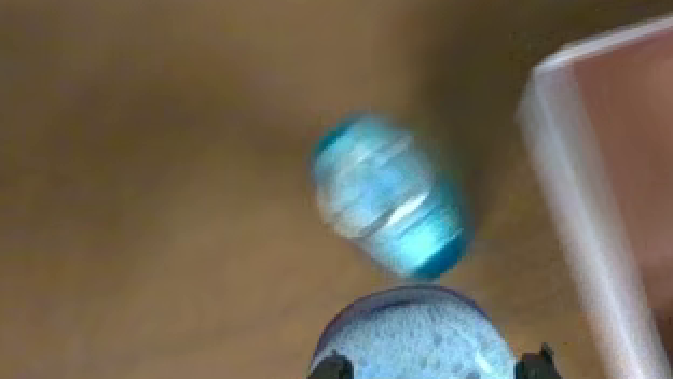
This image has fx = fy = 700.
Prompt: please estimate depth for the spot at x=648, y=190
Answer in a sentence.
Response: From the viewpoint of this photo, the spot at x=648, y=190 is 38 cm away.

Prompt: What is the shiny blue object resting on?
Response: The shiny blue object is on the brown surface.

Prompt: What depth would a depth sensor at the camera report for the blue bottle seen at x=389, y=197? Answer in a sentence.
Response: The blue bottle seen at x=389, y=197 lies at roughly 27 cm from the camera.

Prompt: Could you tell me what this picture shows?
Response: A blurry, shiny blue object that looks like a small bottle lies on a brown surface, with a rounded pale-blue speckled shape at the bottom edge and part of a pale-edged object on the right.

Prompt: Can you tell how far the spot at x=195, y=69 is from the camera? Answer in a sentence.
Response: The estimated depth of the spot at x=195, y=69 from the camera is 43 cm.

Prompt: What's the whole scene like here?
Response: The view looks down on a brown, wood-toned surface, and much of it is blurred. A shiny, translucent-looking blue object lies near the middle, and a pale-rimmed object with a pinkish-brown inner area is cut off at the right. At the bottom, a rounded, speckled pale-blue shape pokes into view with small dark pieces on either side.

